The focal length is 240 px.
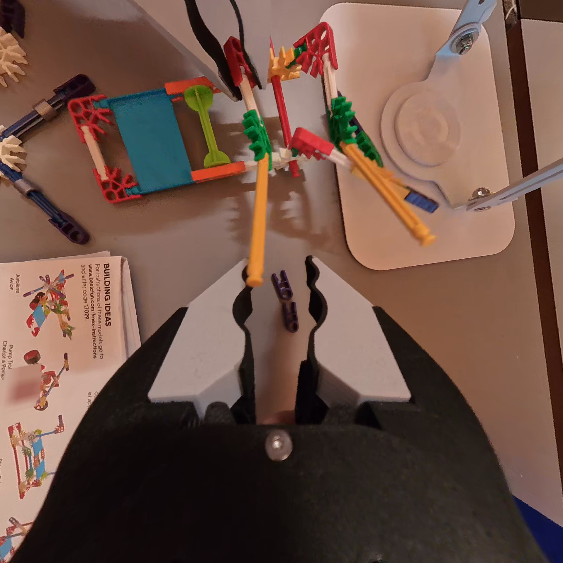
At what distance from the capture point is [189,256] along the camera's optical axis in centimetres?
17.7

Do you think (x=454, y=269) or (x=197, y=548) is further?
(x=454, y=269)

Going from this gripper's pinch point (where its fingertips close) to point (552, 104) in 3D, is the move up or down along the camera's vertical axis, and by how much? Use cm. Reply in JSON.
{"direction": "up", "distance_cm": 16.3}

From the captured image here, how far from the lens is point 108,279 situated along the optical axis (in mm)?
149

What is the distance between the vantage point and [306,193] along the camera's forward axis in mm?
194

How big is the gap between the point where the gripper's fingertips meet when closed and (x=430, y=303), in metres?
0.147

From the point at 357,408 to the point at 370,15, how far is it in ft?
0.994

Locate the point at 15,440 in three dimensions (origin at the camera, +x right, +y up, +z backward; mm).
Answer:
(-154, -92, -137)

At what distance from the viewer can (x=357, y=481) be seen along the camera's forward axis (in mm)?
45

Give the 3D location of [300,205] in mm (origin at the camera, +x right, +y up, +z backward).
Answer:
(15, 62, -192)

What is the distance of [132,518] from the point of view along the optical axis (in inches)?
1.57

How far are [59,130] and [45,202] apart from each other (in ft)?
0.175

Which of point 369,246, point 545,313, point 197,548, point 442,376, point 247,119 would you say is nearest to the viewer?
point 197,548

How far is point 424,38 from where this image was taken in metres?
0.211

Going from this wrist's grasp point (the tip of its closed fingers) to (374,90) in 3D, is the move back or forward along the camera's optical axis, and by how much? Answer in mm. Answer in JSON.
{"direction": "forward", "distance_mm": 50}

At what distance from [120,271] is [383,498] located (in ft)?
0.555

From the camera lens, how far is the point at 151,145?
0.159 metres

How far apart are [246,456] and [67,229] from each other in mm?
191

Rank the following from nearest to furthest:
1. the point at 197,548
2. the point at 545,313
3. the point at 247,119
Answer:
the point at 197,548 < the point at 247,119 < the point at 545,313

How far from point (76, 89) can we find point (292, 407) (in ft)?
0.895

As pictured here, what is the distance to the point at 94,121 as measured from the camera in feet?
0.516

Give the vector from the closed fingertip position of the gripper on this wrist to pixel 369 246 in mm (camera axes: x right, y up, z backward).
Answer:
(73, 14, -46)

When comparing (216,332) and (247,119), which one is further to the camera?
(247,119)

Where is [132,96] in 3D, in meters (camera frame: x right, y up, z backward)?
(-0.095, 0.118, -0.151)

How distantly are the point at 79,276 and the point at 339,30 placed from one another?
27.6 cm

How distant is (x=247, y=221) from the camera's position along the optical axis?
0.607 feet
